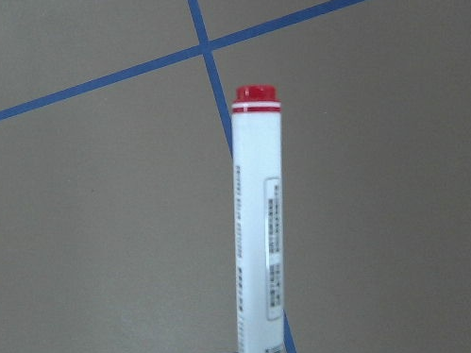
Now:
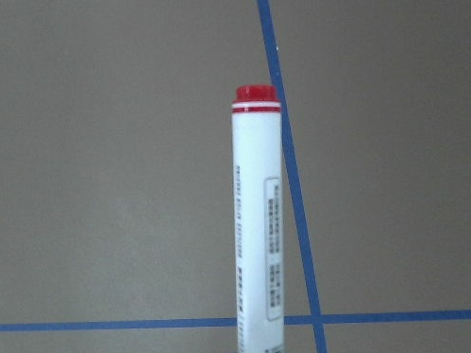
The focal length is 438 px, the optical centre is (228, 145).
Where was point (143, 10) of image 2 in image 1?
[126, 166]
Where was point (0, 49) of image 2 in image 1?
[11, 206]
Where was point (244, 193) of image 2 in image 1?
moved
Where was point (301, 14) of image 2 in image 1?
hidden
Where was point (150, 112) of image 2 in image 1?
[139, 247]
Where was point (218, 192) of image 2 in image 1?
[204, 311]
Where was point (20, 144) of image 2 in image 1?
[31, 284]
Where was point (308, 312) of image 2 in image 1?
out of view
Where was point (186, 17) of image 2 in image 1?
[160, 168]
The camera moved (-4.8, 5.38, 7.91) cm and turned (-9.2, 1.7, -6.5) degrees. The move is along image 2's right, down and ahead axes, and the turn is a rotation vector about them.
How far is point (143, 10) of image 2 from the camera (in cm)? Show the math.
Match in image 1: (126, 166)
Lens distortion: small
Corrected for the turn = (126, 166) rotated by (9.2, -1.7, 6.5) degrees = (114, 83)
Parallax in y = 83 - 10 = 73 px
Pixels from centre = 83 - 145 = -62 px
Depth = (focal length × move down - pixels from centre × move ahead) / parallax = (438 × 5.38 - (-62) × 7.91) / 73 = (2356.44 - (-490.42)) / 73 = 2846.86 / 73 = 39.0 cm
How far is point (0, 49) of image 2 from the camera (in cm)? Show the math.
Match in image 1: (11, 206)
Lens distortion: small
Corrected for the turn = (11, 206) rotated by (9.2, -1.7, 6.5) degrees = (-6, 110)
Parallax in y = 110 - 49 = 61 px
Pixels from centre = 110 - 145 = -35 px
Depth = (focal length × move down - pixels from centre × move ahead) / parallax = (438 × 5.38 - (-35) × 7.91) / 61 = (2356.44 - (-276.85)) / 61 = 2633.29 / 61 = 43.2 cm
